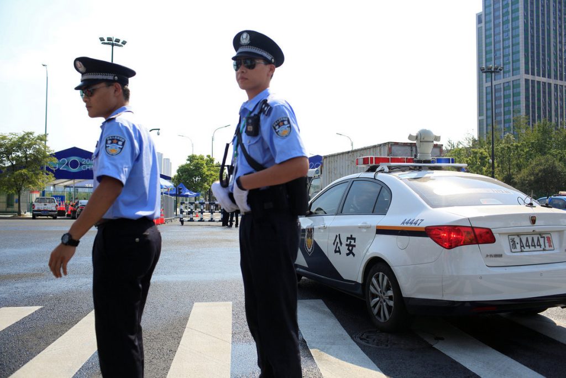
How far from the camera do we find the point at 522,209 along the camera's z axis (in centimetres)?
411

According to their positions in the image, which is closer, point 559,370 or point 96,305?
point 96,305

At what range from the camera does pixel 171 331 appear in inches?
171

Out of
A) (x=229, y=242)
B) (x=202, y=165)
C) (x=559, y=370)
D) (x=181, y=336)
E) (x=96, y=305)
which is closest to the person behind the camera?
(x=96, y=305)

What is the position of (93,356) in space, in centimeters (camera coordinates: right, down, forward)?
(-149, 131, 367)

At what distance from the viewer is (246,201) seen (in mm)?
2236

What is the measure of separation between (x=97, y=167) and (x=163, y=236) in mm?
13349

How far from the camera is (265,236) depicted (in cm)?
221

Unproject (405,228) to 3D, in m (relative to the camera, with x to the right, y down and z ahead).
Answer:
(1.09, 0.35, 4.16)

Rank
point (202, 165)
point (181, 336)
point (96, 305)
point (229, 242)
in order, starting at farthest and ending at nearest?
point (202, 165) → point (229, 242) → point (181, 336) → point (96, 305)

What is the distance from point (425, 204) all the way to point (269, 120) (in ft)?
8.03

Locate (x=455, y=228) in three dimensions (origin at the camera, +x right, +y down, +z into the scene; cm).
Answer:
(140, 32, 381)

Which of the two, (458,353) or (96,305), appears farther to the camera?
(458,353)

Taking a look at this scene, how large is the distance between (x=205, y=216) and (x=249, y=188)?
133ft

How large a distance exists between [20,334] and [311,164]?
2873 cm

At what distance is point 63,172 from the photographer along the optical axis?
3606 cm

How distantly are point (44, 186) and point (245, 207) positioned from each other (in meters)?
38.8

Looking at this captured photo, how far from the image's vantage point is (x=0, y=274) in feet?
25.1

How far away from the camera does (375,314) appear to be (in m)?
4.46

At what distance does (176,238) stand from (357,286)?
10474 mm

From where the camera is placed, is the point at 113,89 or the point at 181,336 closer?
the point at 113,89

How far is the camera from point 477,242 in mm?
3771

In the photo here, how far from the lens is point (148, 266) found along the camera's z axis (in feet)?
7.43
